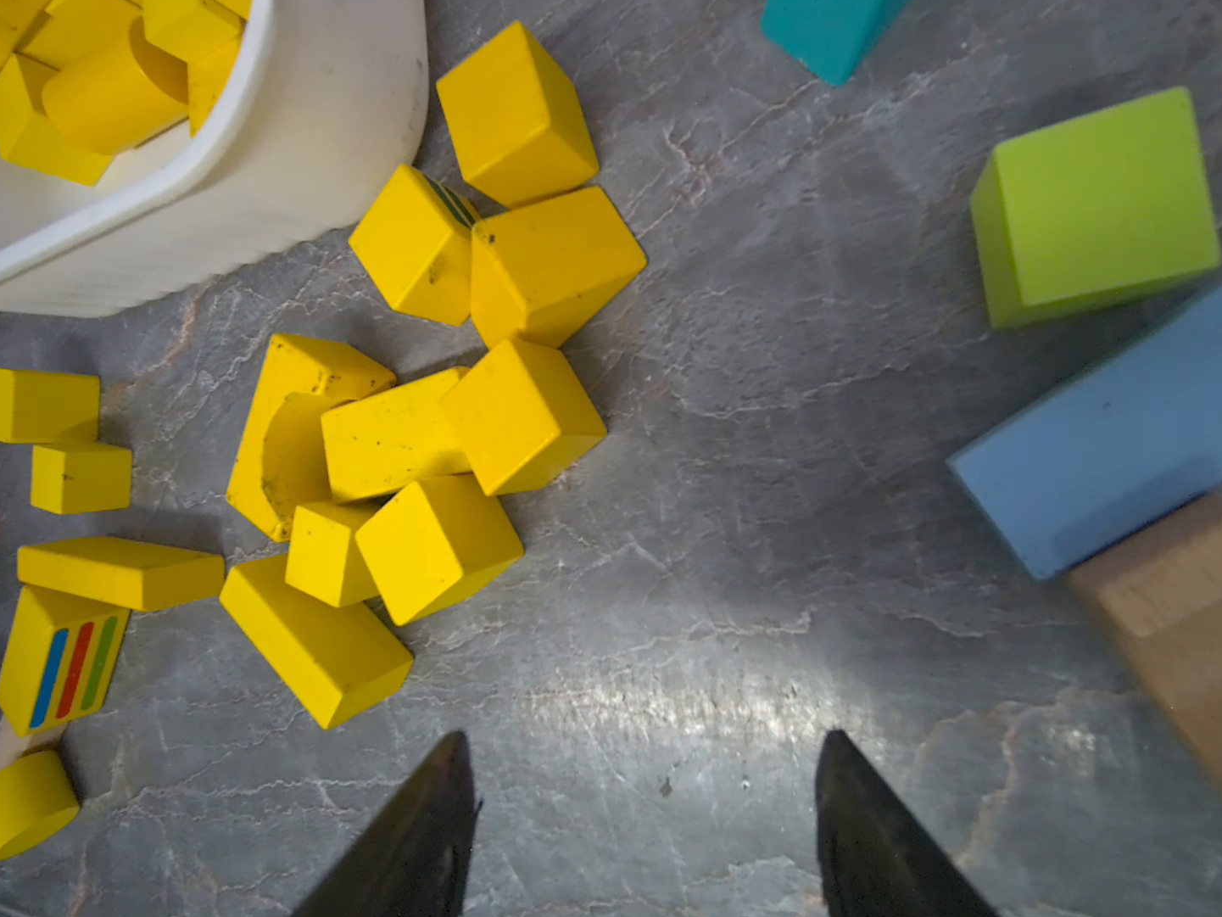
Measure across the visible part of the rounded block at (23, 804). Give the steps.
Physical size ≈ 3.8 cm
Opposite edges: (7, 766), (40, 842)
Size in pixels = √((40 - 7)² + (842 - 766)²) = 83 px
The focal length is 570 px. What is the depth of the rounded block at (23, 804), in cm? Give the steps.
Depth = focal length · physical size / size in pixels = 570 · 3.8 / 83 = 26.1 cm
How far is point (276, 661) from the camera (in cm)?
18.5
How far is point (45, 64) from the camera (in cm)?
23.7
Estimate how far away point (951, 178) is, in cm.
13.8
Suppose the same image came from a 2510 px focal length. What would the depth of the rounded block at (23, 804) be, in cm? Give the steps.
Depth = focal length · physical size / size in pixels = 2510 · 3.8 / 83 = 114.9 cm
